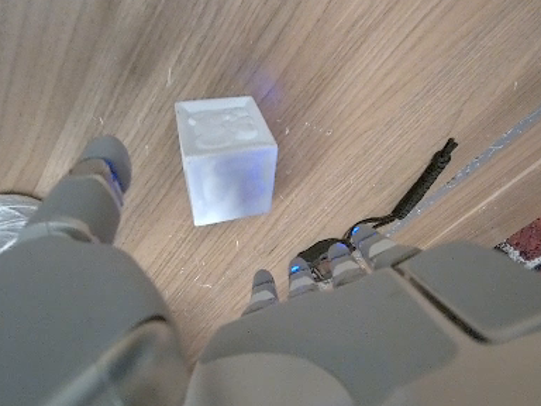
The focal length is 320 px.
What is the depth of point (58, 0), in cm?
14.6
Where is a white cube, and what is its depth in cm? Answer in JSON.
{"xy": [227, 141], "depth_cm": 17.3}
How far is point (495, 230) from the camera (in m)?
0.483
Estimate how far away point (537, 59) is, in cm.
25.9
